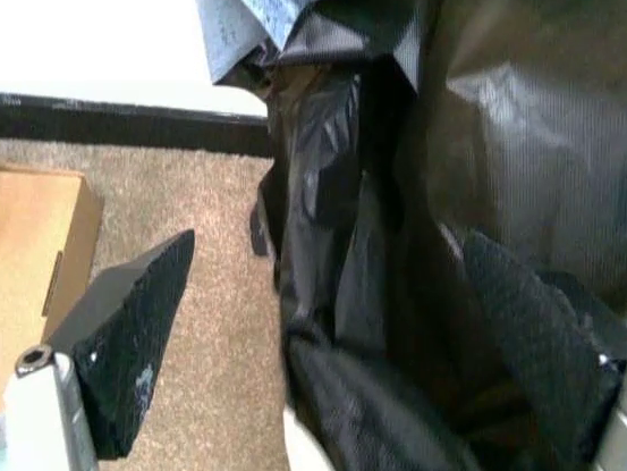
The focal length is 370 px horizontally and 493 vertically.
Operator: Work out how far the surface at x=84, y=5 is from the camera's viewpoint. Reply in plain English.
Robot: Looks like 0.346 metres.
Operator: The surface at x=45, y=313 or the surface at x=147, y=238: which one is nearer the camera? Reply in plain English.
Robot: The surface at x=45, y=313, I think.
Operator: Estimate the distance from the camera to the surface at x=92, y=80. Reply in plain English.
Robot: Maybe 0.400 metres.
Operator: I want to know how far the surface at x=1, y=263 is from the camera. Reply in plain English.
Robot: 0.323 metres.
